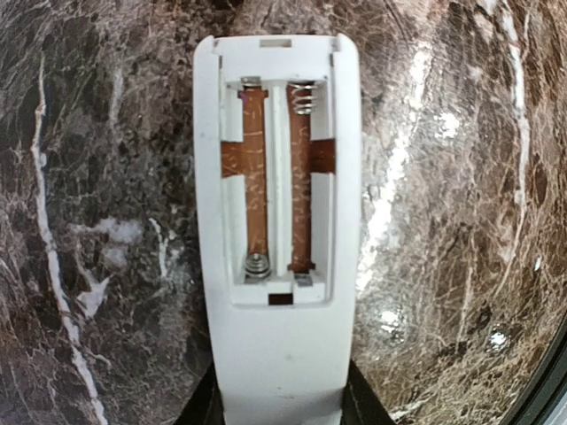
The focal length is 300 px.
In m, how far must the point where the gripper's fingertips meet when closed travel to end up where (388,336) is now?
0.038

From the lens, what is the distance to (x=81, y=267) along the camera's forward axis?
0.288 ft

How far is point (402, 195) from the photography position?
0.277ft

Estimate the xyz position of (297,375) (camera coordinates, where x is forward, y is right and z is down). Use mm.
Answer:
(72, 6, 42)

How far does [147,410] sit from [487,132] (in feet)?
0.538

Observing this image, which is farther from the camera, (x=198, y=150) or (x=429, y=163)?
(x=429, y=163)

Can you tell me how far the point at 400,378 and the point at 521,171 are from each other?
8.8 centimetres

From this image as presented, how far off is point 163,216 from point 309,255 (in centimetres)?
4.4

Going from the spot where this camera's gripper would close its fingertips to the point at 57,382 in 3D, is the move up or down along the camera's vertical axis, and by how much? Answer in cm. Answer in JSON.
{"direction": "down", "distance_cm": 2.2}

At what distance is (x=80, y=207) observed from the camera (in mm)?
84

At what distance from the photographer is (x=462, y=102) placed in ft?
0.260

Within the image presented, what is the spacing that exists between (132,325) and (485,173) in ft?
0.424

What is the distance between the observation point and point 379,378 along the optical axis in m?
0.096

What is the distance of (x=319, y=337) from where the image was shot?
70 mm

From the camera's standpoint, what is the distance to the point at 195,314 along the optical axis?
91 mm

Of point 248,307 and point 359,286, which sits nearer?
point 248,307

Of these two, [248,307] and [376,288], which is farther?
[376,288]

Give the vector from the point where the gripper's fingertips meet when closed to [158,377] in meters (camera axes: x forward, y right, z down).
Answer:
(0.003, -0.046, 0.007)

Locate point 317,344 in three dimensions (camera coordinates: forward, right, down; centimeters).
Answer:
(7.0, 1.0, 3.2)

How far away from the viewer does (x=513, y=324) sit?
0.309 ft

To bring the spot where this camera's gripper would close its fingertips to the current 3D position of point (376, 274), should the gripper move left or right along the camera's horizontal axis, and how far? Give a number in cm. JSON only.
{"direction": "right", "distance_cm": 2.9}

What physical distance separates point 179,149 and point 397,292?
0.261 feet

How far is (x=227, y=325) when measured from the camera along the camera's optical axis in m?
0.069

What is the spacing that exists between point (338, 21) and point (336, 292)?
0.075 meters

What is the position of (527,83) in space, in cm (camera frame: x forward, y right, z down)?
(7.7, 9.2, -4.8)
